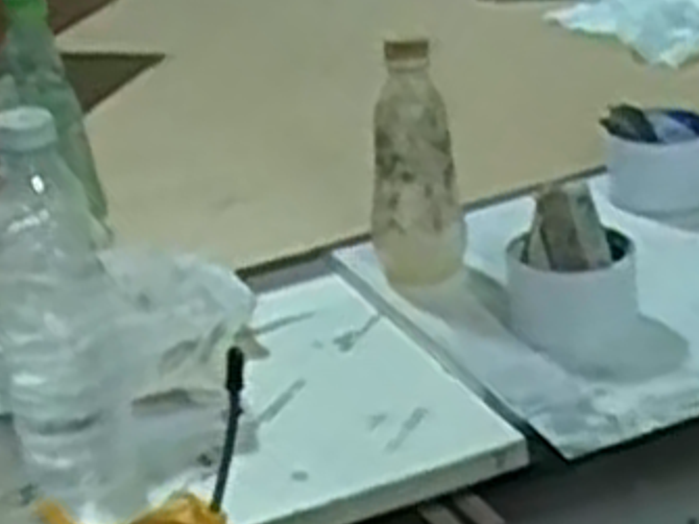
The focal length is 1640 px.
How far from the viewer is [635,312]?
1026 mm

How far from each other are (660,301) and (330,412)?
222 millimetres

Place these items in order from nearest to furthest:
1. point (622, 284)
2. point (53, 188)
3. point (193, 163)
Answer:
point (53, 188) < point (622, 284) < point (193, 163)

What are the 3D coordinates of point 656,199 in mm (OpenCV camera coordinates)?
(230, -47, 1226)

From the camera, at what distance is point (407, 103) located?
44.12 inches

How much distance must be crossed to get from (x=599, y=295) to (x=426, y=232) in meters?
0.155

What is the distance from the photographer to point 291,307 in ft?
3.748

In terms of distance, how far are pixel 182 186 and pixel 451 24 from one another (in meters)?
0.479

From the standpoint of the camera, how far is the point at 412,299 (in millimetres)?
1150

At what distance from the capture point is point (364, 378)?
1.061m

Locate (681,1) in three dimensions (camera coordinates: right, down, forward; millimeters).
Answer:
(338, -266, 1677)

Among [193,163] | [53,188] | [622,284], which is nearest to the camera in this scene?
[53,188]

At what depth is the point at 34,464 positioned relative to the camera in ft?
3.190

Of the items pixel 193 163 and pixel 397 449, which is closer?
pixel 397 449

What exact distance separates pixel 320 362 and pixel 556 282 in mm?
170

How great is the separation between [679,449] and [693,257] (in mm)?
536

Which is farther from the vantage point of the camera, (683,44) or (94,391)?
(683,44)

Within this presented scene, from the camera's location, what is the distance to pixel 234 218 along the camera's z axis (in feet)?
4.720

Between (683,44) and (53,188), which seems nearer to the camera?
(53,188)

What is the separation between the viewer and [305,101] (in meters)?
1.662

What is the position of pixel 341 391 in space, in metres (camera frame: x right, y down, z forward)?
(-0.005, 0.082, 1.045)

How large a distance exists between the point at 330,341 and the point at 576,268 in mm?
185

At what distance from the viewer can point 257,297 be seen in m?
1.137
